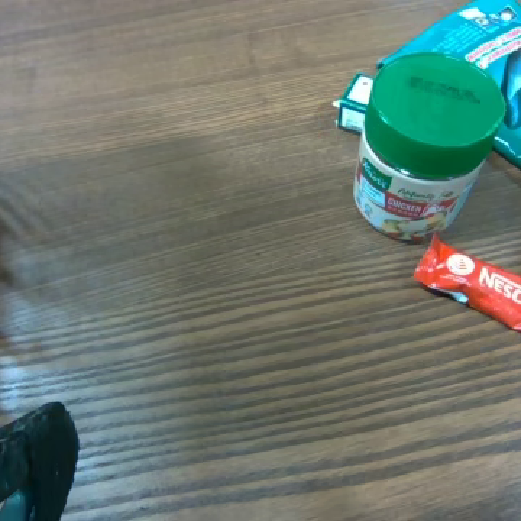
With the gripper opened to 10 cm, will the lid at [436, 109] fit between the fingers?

Yes.

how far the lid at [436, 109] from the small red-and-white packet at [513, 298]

109 mm.

